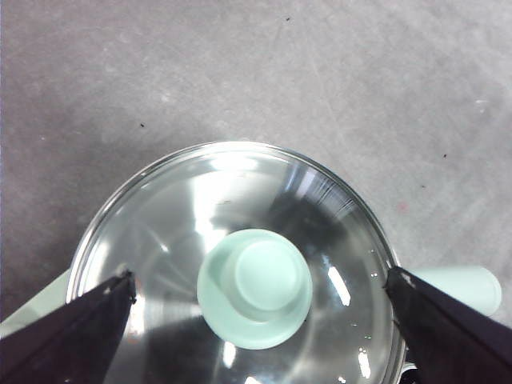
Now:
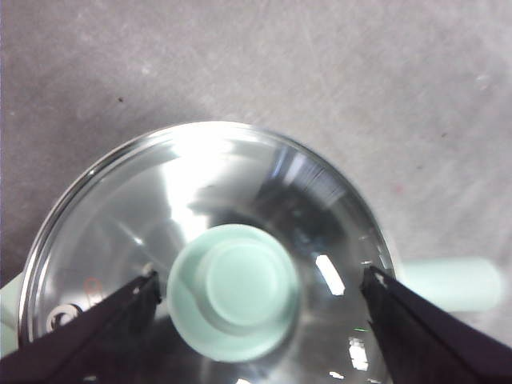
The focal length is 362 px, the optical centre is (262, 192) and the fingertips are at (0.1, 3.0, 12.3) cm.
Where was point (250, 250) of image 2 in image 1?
[272, 247]
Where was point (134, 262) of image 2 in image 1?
[157, 268]
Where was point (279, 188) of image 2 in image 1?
[292, 201]
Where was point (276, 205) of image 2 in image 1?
[288, 217]
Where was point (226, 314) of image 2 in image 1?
[251, 300]
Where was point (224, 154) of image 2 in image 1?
[242, 171]
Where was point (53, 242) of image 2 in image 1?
[93, 246]
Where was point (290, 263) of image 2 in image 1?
[305, 262]
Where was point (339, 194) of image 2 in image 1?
[350, 207]
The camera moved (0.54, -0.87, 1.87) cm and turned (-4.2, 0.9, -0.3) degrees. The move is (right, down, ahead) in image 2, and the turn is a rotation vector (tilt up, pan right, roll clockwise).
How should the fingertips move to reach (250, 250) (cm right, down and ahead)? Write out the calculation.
Match in image 1: (272, 247)
Lens distortion: small
Corrected for the turn = (272, 247) rotated by (4.2, -0.9, 0.3) degrees = (266, 220)
Shift in y = 220 - 250 = -30 px
Pixels from centre = 220 - 192 = 28 px
Depth = (focal length * move down - pixels from centre * move ahead) / shift = (362 * (-0.87) - 28 * 1.87) / (-30) = (-314.94 - 52.36) / (-30) = -367.3 / (-30) = 12.2 cm
Right of the camera = (x - centre x) * depth / focal length = (250 - 262) * 12.2 / 362 = -0.4 cm
Down from the camera = (y - centre y) * depth / focal length = (250 - 192) * 12.2 / 362 = 2.0 cm
From the fingertips = (right, down, depth) - fingertips = (-0.4, 2.0, 12.2) - (0.1, 3.0, 12.3) = (-0.5, -1.0, -0.1) cm
Between the fingers? yes
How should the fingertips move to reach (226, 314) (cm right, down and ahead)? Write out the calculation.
Match in image 1: (251, 300)
Lens distortion: small
Corrected for the turn = (251, 300) rotated by (4.2, -0.9, 0.3) degrees = (245, 272)
Shift in y = 272 - 314 = -42 px
Pixels from centre = 272 - 192 = 80 px
Depth = (focal length * move down - pixels from centre * move ahead) / shift = (362 * (-0.87) - 80 * 1.87) / (-42) = (-314.94 - 149.6) / (-42) = -464.54 / (-42) = 11.1 cm
Right of the camera = (x - centre x) * depth / focal length = (226 - 262) * 11.1 / 362 = -1.1 cm
Down from the camera = (y - centre y) * depth / focal length = (314 - 192) * 11.1 / 362 = 3.7 cm
From the fingertips = (right, down, depth) - fingertips = (-1.1, 3.7, 11.1) - (0.1, 3.0, 12.3) = (-1.2, 0.7, -1.2) cm
Between the fingers? yes
